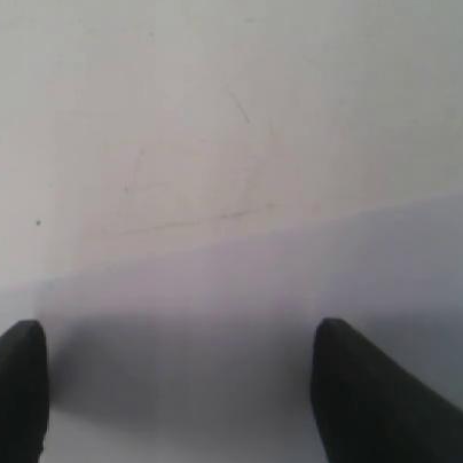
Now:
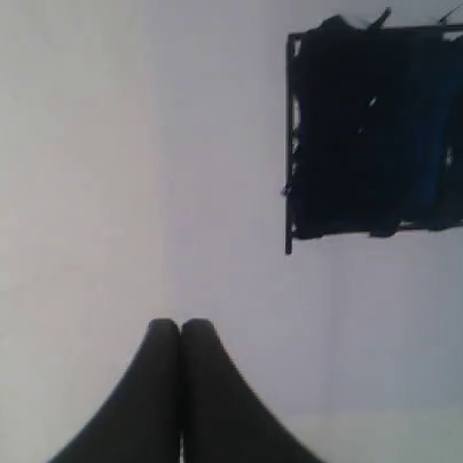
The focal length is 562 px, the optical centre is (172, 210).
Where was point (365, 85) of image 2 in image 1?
out of view
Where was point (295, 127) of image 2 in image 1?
out of view
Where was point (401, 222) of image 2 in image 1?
out of view
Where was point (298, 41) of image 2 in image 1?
out of view
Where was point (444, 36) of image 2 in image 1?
out of view
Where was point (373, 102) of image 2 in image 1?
out of view
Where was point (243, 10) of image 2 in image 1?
out of view
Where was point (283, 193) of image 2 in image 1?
out of view
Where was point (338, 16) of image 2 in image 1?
out of view
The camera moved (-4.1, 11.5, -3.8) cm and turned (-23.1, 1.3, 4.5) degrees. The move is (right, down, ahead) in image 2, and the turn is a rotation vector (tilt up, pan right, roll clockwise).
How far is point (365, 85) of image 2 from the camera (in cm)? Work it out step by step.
In image 1: out of view, so can't triangulate
Depth by eye ≈ 20.7 cm
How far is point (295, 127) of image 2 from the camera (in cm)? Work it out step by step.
In image 1: out of view, so can't triangulate
Depth by eye ≈ 21.2 cm
